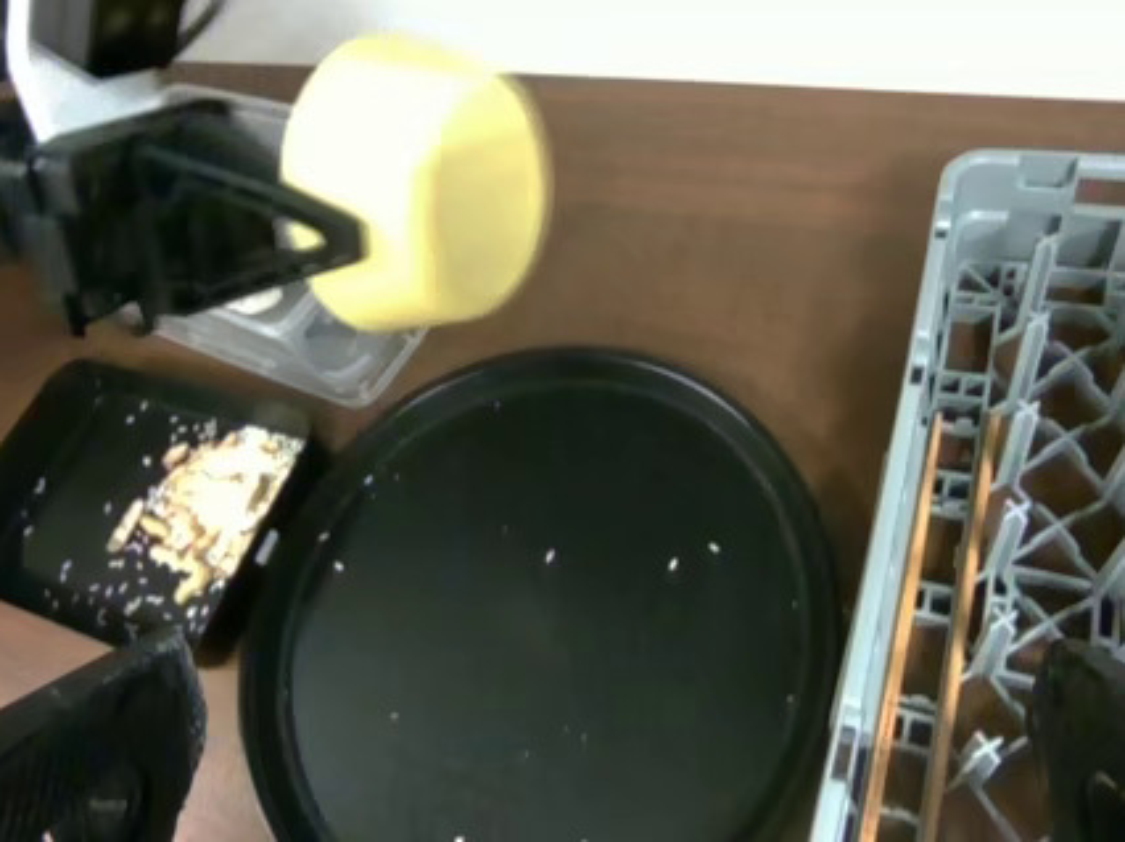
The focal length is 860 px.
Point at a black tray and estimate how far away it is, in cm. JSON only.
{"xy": [67, 473], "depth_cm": 67.7}
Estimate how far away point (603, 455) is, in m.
0.564
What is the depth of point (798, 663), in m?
0.462
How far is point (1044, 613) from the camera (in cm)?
43.6
